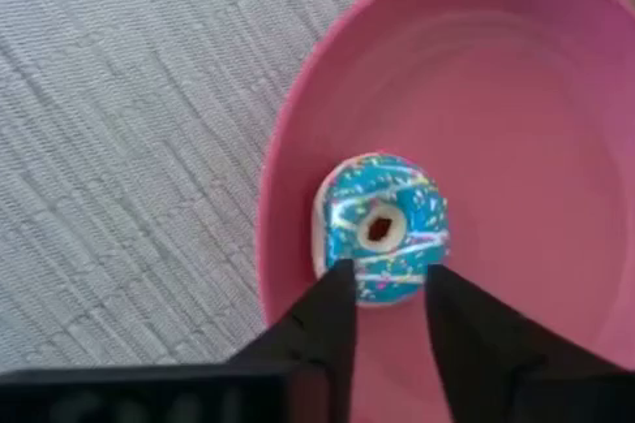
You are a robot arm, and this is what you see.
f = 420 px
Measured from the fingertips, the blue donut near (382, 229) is 3.1 cm away.
